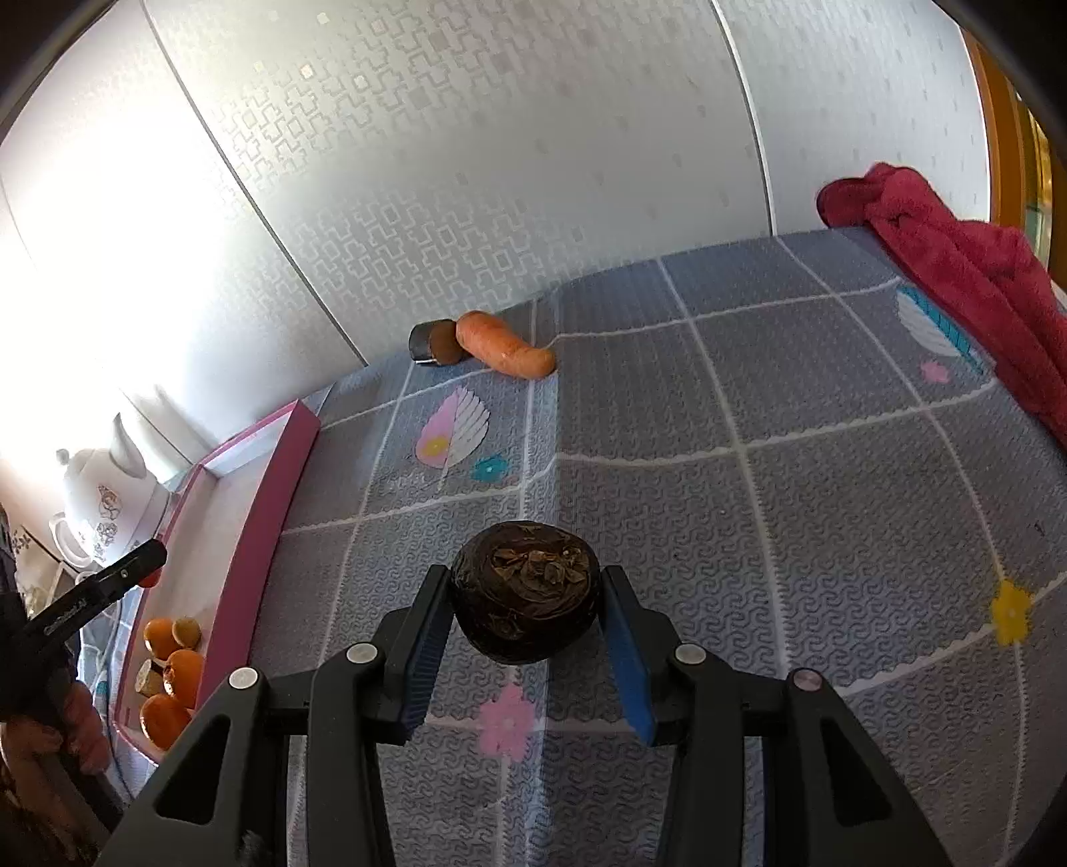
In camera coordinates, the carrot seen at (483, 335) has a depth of 24.9 centimeters.
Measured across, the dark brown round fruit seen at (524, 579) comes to 4.0 centimeters.
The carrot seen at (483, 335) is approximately 2.5 centimeters in width.
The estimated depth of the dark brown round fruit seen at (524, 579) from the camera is 10.3 centimeters.
